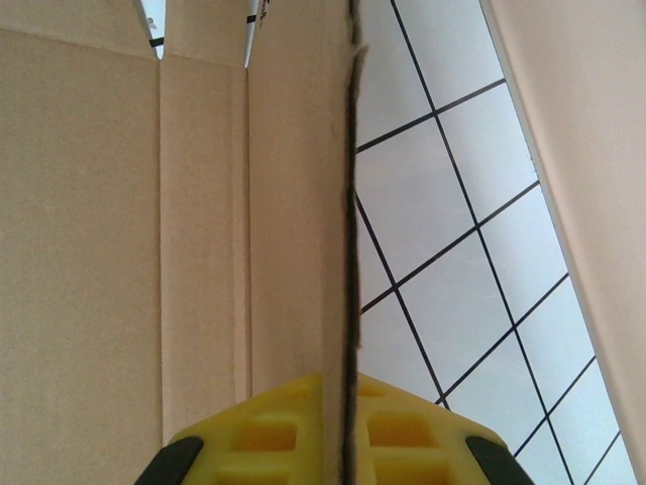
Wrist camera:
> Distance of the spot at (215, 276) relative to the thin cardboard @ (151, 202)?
5.3 cm
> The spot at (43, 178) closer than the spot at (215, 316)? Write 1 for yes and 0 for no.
1
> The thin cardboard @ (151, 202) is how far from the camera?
21.2 cm
